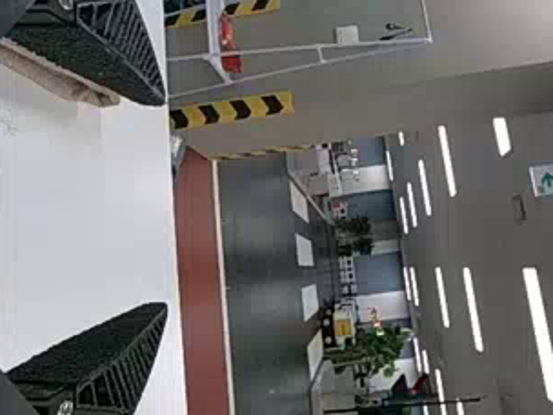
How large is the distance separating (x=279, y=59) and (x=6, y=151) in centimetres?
213.0

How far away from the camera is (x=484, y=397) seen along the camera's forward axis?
5909 millimetres

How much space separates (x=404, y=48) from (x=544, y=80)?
2.930 feet

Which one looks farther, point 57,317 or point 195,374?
point 195,374

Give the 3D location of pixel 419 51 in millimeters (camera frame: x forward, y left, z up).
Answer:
(2126, -802, 876)

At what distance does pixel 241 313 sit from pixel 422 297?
6207 mm

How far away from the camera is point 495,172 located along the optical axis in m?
4.258

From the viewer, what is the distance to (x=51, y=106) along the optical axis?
421 millimetres

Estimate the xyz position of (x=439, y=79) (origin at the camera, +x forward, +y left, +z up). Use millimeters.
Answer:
(2097, -906, 716)

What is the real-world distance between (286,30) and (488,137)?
123.06 inches

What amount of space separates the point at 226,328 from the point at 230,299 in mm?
258

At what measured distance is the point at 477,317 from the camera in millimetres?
5785

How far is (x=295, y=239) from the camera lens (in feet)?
22.486

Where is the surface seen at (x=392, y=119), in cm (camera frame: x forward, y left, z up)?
(259.1, -78.2, 59.7)

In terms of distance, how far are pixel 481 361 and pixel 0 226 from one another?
6976 millimetres

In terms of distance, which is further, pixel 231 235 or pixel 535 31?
pixel 231 235

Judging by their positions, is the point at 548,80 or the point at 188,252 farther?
the point at 188,252

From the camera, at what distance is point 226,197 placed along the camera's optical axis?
3714 mm

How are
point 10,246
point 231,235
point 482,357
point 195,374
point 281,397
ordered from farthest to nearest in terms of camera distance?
point 482,357
point 281,397
point 231,235
point 195,374
point 10,246

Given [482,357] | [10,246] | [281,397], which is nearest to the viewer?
[10,246]

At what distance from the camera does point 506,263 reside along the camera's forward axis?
4282 millimetres

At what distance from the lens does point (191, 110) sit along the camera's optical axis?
2397 millimetres

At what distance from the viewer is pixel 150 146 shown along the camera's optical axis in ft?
1.951
